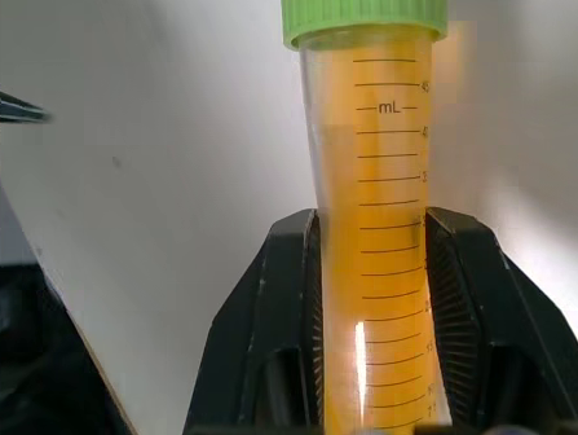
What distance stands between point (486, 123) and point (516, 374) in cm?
6.3

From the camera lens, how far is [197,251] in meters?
0.165

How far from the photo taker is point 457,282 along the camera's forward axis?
7.7 centimetres

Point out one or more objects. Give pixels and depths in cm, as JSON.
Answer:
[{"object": "tube", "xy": [373, 220], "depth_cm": 9.8}]

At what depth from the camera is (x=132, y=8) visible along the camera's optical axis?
0.559 feet

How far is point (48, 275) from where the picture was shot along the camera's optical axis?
0.213m

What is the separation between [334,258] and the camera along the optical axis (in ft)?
0.342

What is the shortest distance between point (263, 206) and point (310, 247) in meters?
0.062

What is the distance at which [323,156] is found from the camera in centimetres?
10.0

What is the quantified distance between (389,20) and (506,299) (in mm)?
50

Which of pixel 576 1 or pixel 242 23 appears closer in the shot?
pixel 576 1

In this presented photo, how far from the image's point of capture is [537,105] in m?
0.107

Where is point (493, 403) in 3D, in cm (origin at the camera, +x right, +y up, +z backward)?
(2.8, -2.5, -6.8)

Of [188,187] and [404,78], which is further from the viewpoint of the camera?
[188,187]

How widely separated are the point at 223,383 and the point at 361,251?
45 millimetres

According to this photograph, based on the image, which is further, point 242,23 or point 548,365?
point 242,23

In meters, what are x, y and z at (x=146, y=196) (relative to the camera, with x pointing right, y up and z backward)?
(-0.047, 0.007, -0.175)

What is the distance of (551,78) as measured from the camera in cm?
10.5
